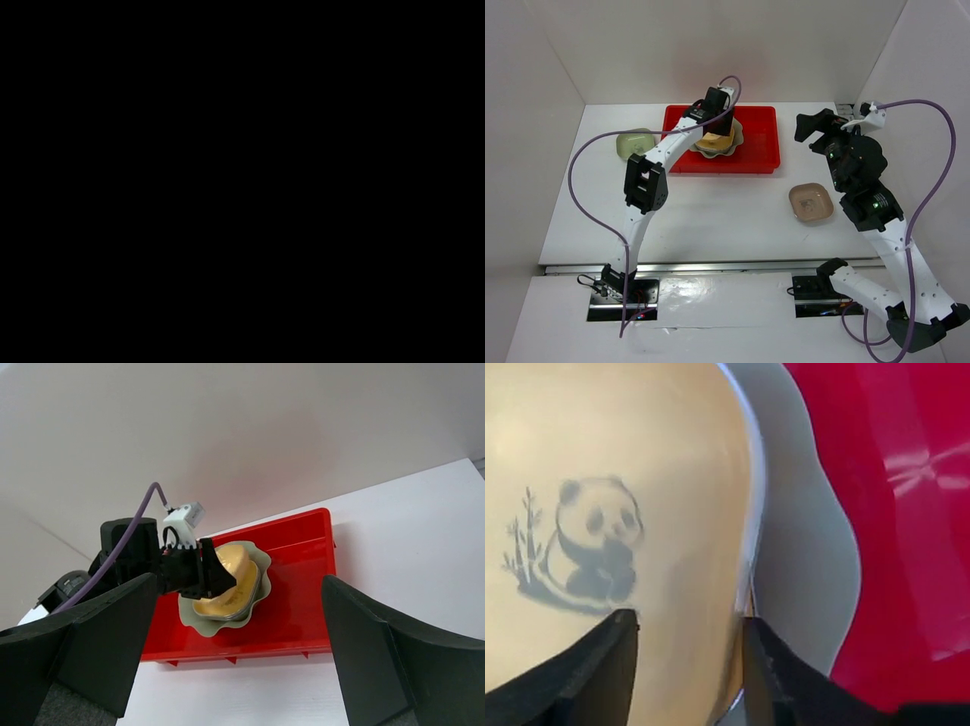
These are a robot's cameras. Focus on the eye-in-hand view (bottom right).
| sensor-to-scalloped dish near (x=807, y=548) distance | 8.0 in |
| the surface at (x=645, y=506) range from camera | 7.6 in |
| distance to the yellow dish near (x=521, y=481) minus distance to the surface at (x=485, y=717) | 4.7 in |
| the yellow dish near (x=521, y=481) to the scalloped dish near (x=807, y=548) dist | 4.3 in |
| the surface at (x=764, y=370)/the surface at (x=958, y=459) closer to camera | the surface at (x=764, y=370) |
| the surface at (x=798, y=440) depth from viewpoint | 7.5 in |
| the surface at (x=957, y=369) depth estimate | 10.3 in |
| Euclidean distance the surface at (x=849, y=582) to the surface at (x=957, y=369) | 5.3 in |
